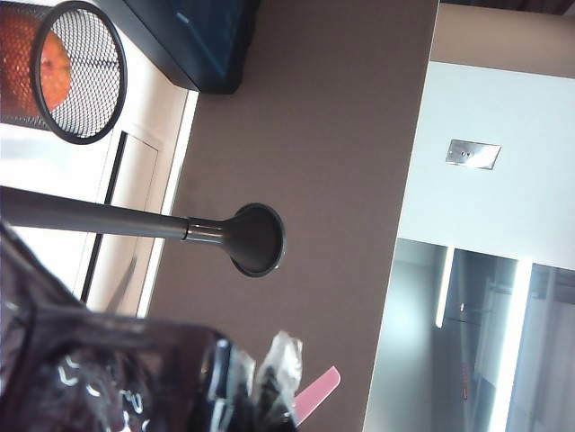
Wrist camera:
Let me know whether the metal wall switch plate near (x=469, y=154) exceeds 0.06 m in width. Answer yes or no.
yes

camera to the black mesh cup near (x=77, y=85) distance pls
about 0.301 m

